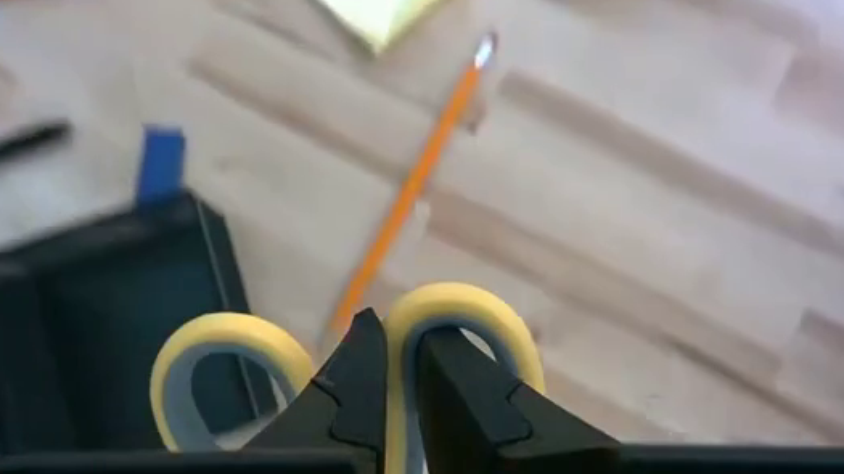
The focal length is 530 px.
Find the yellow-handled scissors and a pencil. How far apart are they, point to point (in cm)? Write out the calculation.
Yellow-handled scissors: at (457, 306), depth ≈ 9.8 cm
Pencil: at (454, 111), depth ≈ 27.3 cm
Offset across the image ≈ 9.0 cm
Depth offset = 27.3 - 9.8 = 17.5 cm
Straight-line distance = sqrt(offset across the image^2 + depth offset^2) = sqrt(9.0^2 + 17.5^2) = 19.7 cm
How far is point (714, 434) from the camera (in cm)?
24.5
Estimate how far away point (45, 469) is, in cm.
3.3
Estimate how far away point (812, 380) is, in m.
0.247
